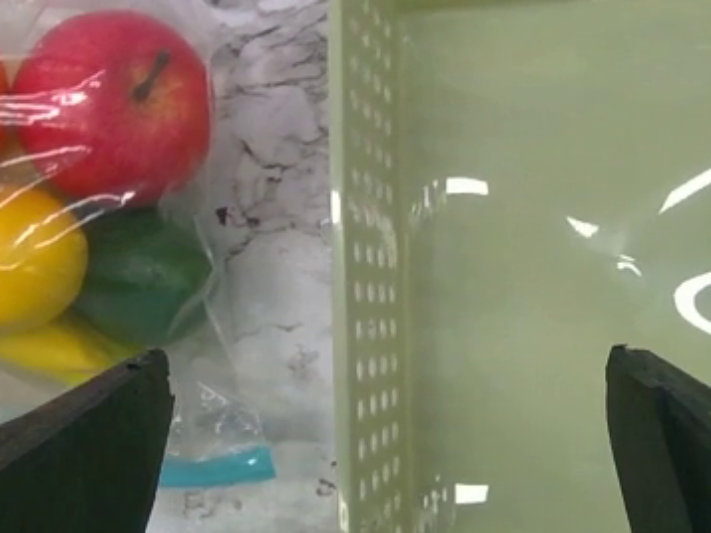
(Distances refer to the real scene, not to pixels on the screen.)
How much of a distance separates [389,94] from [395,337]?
108 millimetres

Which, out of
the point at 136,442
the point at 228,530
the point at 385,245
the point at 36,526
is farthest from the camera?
the point at 228,530

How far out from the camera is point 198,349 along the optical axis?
388 millimetres

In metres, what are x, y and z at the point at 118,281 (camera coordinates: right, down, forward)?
(-0.094, 0.006, 0.319)

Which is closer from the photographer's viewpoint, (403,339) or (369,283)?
(369,283)

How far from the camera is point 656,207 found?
33.3cm

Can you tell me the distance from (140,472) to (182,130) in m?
0.20

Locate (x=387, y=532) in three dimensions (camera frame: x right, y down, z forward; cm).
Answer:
(1.3, 10.9, 31.8)

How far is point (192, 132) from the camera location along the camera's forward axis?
0.31 m

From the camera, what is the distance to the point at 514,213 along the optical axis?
0.35 m

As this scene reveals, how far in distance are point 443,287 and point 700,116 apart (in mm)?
137

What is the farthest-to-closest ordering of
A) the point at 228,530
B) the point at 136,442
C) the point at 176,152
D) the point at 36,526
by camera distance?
the point at 228,530
the point at 176,152
the point at 136,442
the point at 36,526

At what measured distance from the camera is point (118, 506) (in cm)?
12.4

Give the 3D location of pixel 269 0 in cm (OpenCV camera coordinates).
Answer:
(-4.2, -13.2, 39.1)

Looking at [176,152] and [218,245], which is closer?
[176,152]

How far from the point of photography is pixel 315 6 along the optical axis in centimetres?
38.5

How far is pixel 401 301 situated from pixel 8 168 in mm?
166

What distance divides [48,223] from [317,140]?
13.4cm

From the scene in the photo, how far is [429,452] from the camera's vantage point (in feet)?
1.16

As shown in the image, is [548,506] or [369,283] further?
[548,506]

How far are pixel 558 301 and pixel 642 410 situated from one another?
8.85 inches

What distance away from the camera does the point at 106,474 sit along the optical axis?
12.0 cm

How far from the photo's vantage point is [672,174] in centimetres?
33.2
